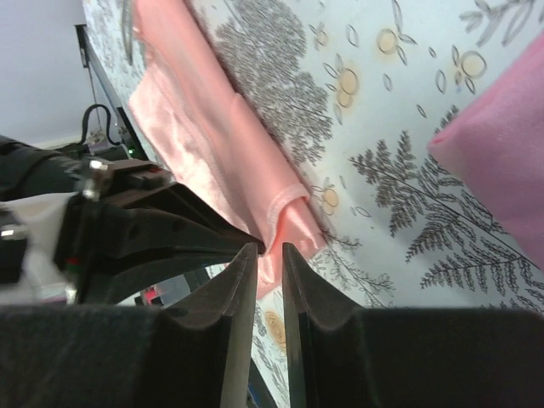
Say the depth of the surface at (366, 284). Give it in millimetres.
176 millimetres
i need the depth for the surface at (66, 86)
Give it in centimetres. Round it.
71 centimetres
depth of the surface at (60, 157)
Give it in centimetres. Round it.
19 centimetres
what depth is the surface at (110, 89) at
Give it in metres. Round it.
0.58 metres
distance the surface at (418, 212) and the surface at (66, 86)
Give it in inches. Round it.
32 inches
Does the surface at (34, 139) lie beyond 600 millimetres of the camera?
yes
